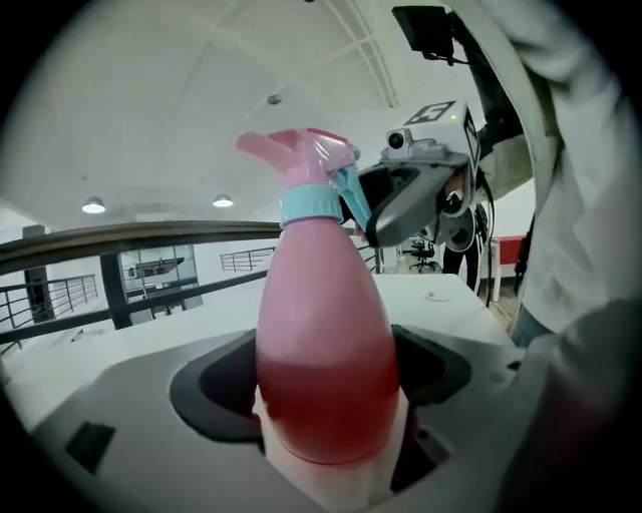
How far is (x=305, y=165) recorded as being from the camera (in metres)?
0.074

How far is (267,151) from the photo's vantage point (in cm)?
7.1

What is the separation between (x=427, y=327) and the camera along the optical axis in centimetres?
20.9

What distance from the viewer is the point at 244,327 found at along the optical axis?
0.292 metres
